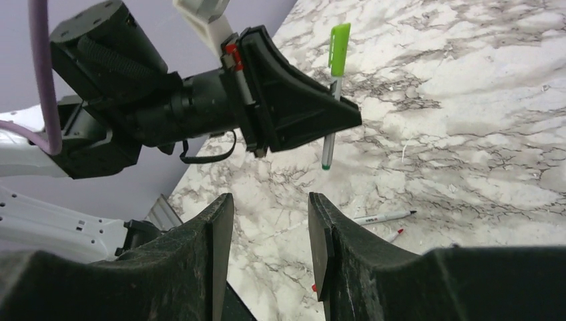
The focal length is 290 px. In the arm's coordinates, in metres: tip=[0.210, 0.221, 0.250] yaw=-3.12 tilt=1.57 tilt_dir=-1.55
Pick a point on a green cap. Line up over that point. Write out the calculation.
Green cap: pixel (340, 30)
Going straight down, the gripper lands at: (420, 294)
Gap right in the image ≈ 0.053 m, ignoring height (the point only appears left of the landing spot because of the viewpoint)
Gap up in the image ≈ 0.139 m
Image right, in the arm's axes = (cos(yaw), sin(yaw)) = (cos(-3.12), sin(-3.12)) = (-1.000, -0.022)
Image up, in the arm's axes = (-sin(yaw), cos(yaw)) = (0.022, -1.000)
Move = gap right × image right + gap up × image up = 0.053 × (-1.000, -0.022) + 0.139 × (0.022, -1.000) = (-0.050, -0.140) m
Target = tip + move = (0.210, 0.221) + (-0.050, -0.140) = (0.160, 0.081) m
Distance to move = √((-0.050)² + (-0.140)²) = 0.149 m
Lined up to begin with (within 0.02 m)? 0.149 ≥ 0.02, so no
